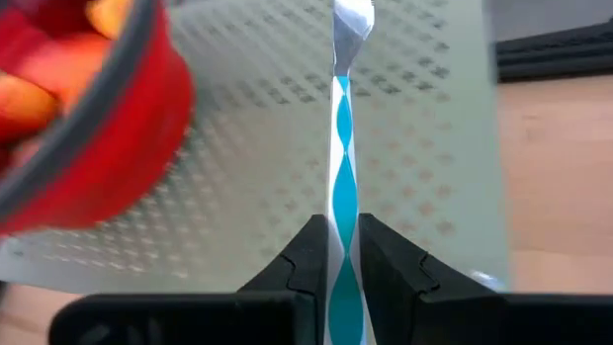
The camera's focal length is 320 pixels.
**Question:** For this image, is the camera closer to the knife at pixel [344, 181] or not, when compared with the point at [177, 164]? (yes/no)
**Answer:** Yes

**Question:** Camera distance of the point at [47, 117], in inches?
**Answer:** About 7.1 in

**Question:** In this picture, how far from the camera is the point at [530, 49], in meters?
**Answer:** About 0.295 m

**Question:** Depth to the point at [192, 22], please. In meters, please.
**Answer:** About 0.235 m

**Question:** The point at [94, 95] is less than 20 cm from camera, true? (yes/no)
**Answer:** Yes

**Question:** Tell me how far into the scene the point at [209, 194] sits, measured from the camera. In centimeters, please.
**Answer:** About 17.1 cm

